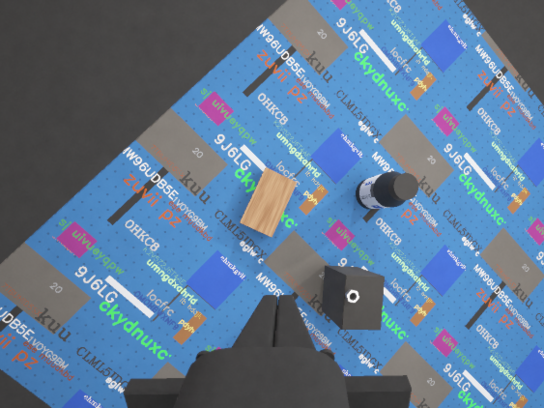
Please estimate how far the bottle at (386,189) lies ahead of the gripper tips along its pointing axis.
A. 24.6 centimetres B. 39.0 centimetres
A
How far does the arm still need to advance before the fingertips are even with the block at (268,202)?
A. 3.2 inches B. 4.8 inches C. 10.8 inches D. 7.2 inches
C
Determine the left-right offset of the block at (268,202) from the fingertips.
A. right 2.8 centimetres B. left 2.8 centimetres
B
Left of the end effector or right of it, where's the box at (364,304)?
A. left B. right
B
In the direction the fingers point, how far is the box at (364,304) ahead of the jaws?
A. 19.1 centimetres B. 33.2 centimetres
A
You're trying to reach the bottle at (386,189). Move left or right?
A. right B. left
A
